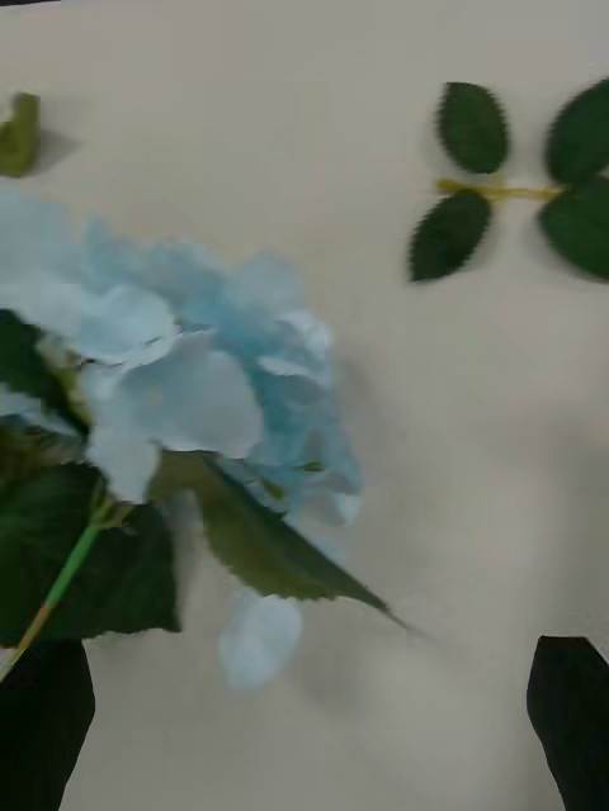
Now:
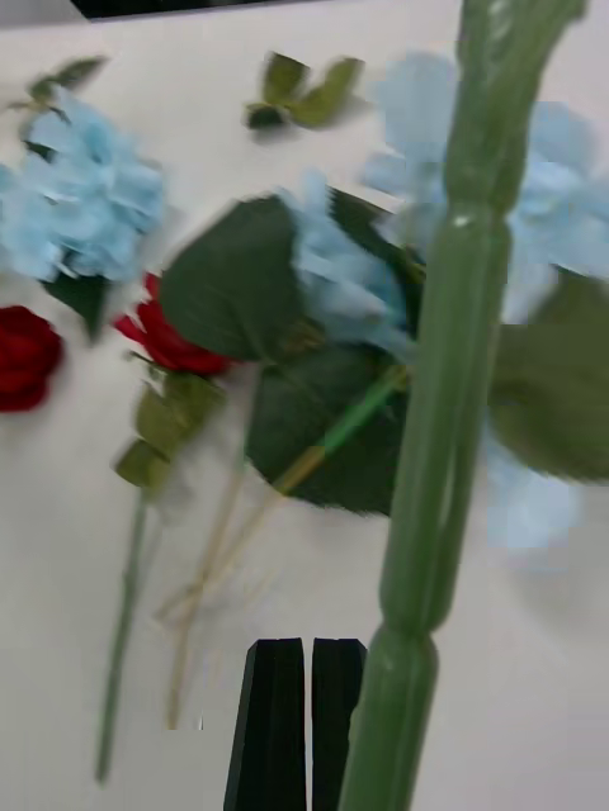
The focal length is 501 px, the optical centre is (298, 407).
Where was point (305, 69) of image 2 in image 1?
out of view
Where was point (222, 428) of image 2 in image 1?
out of view
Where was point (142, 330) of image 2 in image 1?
out of view
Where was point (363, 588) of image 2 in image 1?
[153, 708]
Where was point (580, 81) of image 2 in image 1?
[266, 107]
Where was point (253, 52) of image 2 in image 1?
out of view
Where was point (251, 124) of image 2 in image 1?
out of view
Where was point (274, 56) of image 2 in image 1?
out of view
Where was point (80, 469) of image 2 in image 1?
out of view
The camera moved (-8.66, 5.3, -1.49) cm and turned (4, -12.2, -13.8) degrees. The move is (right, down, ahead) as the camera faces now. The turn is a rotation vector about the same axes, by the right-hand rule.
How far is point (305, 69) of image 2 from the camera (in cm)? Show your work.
Same point in image 1: out of view, so can't triangulate
Depth ≈ 38.1 cm
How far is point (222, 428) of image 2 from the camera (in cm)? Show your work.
Same point in image 1: out of view, so can't triangulate
Depth ≈ 32.5 cm
